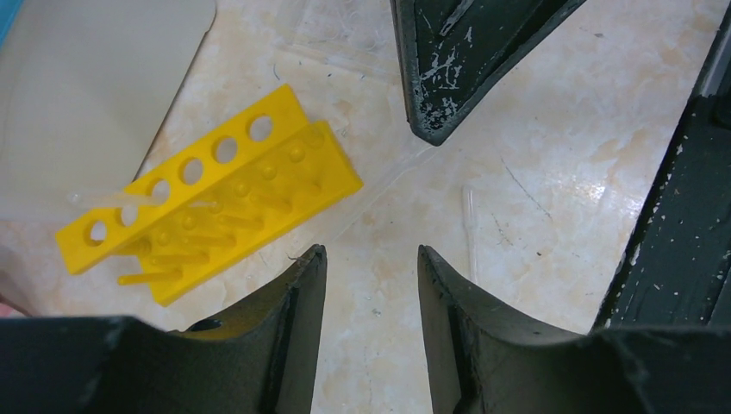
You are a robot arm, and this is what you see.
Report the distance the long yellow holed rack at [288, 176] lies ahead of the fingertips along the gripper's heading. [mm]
168 mm.
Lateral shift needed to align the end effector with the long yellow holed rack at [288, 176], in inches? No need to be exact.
Left 3 in.
